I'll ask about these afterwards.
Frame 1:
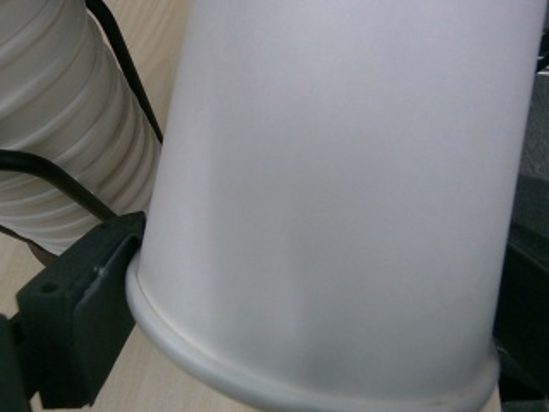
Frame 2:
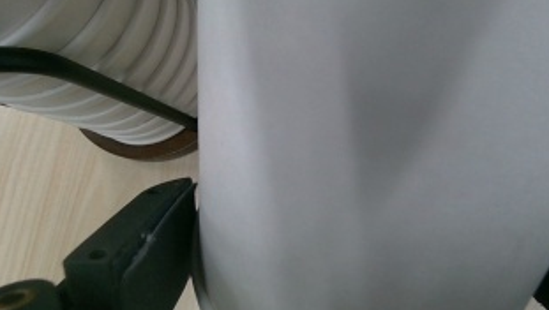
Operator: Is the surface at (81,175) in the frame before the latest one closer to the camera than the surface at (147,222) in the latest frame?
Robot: No
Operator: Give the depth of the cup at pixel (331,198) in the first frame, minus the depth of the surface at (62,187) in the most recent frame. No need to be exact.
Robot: -19 cm
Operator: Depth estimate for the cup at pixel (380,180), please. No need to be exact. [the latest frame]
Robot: 5 cm
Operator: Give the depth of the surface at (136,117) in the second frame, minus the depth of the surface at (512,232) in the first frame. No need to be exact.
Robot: 11 cm
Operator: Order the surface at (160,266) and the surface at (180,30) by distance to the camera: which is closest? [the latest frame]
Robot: The surface at (160,266)
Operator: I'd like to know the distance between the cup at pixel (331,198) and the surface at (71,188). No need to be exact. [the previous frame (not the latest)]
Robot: 12 cm
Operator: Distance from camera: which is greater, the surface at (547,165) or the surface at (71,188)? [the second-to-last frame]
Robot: The surface at (547,165)
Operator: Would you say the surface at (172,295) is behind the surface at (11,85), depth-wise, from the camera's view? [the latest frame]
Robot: No
